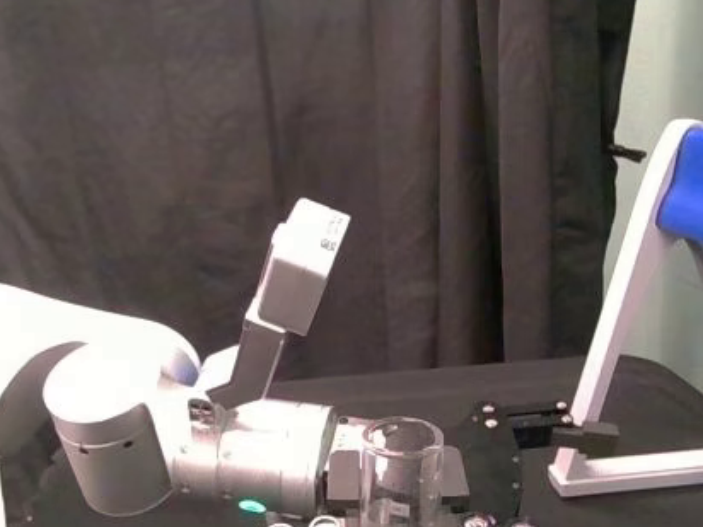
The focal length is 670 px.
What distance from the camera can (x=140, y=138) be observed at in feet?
3.95

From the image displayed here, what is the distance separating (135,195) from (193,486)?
0.98 m

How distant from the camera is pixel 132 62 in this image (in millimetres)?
1170

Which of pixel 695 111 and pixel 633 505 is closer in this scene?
pixel 633 505

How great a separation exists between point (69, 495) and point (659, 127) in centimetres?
108.9

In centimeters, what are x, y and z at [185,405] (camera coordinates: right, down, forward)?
(-8.6, 7.3, 34.9)

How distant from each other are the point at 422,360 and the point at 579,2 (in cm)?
60.4

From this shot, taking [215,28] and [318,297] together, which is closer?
[318,297]

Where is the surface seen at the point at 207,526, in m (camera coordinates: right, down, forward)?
(-0.106, 0.193, 0.502)

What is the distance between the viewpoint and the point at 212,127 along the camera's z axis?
3.870ft

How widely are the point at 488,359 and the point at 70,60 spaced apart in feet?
2.92

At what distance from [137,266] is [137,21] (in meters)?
0.45

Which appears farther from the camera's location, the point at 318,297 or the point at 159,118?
the point at 159,118

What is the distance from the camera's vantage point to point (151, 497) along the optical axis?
361 mm

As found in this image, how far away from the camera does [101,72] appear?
118.3 centimetres

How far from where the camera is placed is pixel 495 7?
0.88m

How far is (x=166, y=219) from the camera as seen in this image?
124.0cm

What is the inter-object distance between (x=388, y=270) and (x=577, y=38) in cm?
49.6

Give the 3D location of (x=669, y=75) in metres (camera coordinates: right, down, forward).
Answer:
(0.544, -0.321, 1.128)

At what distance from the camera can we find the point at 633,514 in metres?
0.49

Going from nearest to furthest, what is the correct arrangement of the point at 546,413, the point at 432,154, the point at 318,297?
the point at 318,297
the point at 546,413
the point at 432,154

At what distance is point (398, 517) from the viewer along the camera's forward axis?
148mm

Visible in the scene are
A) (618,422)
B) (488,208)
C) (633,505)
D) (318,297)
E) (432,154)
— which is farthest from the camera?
(432,154)
